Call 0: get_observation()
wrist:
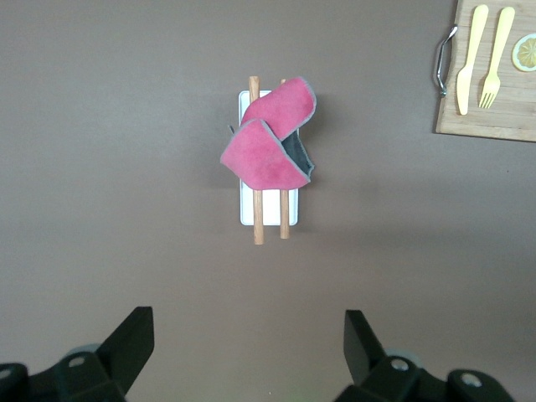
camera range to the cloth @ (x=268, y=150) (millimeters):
454
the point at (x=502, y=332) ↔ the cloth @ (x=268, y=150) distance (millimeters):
600
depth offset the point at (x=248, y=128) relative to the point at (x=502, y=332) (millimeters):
-197
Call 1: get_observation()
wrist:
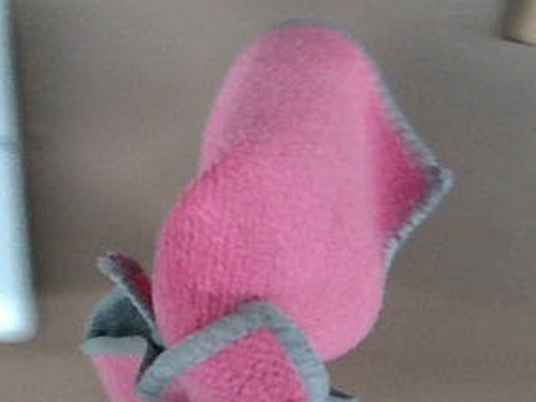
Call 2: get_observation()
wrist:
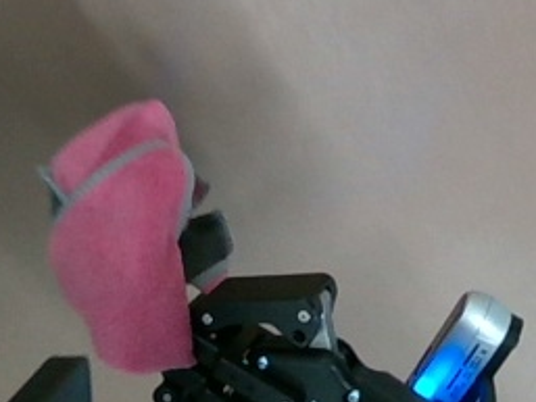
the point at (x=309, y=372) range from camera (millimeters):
386
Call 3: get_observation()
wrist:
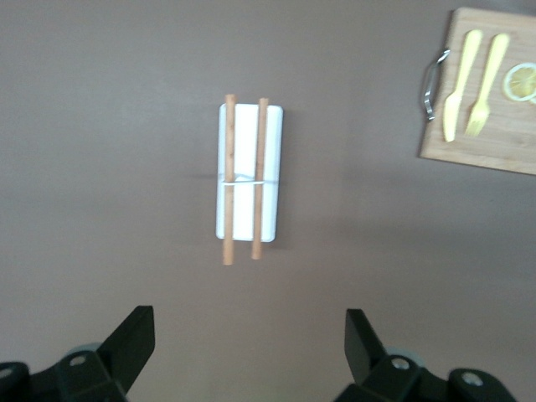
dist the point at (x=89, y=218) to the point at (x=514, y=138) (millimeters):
763
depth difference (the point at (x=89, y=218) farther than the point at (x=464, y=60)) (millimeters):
86
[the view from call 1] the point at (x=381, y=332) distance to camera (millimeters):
406
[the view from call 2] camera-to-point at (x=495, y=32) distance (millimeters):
604
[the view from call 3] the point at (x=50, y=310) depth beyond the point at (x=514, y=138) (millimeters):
102
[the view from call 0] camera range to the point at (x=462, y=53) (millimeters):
542
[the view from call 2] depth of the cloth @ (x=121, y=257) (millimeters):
382
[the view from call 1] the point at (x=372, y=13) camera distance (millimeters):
341
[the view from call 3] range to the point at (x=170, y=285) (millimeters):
625
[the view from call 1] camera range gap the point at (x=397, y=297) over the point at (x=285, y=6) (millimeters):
62
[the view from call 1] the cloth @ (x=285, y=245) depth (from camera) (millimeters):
138
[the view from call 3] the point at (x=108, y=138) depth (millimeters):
574
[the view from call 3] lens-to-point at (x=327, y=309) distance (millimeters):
624
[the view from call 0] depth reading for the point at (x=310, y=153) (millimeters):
590
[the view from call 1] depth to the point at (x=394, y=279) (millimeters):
395
